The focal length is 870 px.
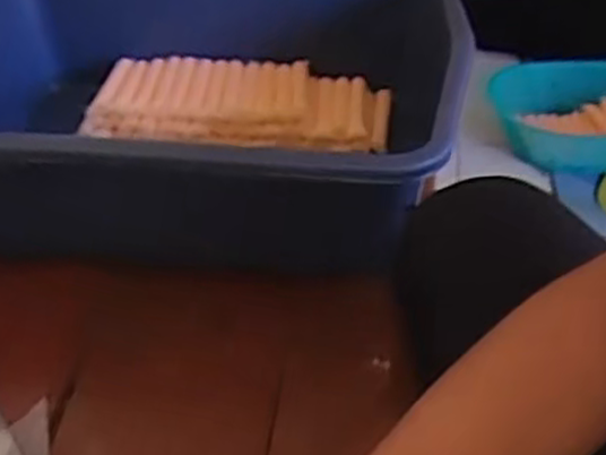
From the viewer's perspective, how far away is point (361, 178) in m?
0.639

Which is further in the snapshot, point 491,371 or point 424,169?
point 424,169

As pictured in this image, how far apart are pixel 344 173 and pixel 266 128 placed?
275 millimetres

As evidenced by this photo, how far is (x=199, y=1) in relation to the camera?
39.79 inches

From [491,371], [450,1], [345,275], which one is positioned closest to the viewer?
[491,371]

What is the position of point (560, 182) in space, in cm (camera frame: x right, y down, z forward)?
(43.2, -7.5, 144.1)

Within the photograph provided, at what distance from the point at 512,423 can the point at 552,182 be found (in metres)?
1.127

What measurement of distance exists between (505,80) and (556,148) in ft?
0.552

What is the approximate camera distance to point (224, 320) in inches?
27.61

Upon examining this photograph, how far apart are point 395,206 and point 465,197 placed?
2.99 inches

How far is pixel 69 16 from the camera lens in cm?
105.7

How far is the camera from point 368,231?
0.674 metres

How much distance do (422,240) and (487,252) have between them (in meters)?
0.045

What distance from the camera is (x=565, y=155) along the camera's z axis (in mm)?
1384

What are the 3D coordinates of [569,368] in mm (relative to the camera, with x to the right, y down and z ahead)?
(121, 64, 387)

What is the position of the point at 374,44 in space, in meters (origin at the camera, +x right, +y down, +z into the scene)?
(0.088, -0.222, 1.063)

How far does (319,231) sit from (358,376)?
0.118 metres

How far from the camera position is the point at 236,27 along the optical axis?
3.470ft

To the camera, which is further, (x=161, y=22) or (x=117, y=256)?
(x=161, y=22)

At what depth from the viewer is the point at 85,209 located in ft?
2.314

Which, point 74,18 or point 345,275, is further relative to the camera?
point 74,18

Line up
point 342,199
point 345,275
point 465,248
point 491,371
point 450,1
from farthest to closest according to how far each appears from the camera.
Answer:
point 450,1 → point 345,275 → point 342,199 → point 465,248 → point 491,371

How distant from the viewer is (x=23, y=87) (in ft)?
3.419
